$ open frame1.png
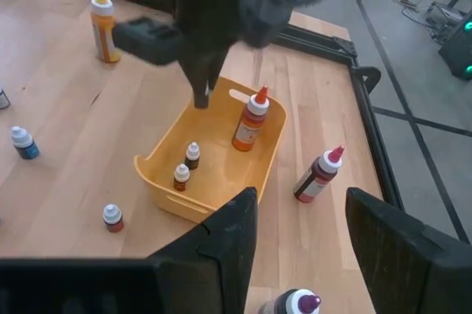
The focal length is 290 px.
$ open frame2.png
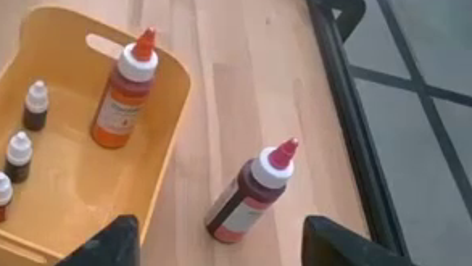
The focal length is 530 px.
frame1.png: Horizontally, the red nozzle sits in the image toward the right.
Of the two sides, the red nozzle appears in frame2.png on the left.
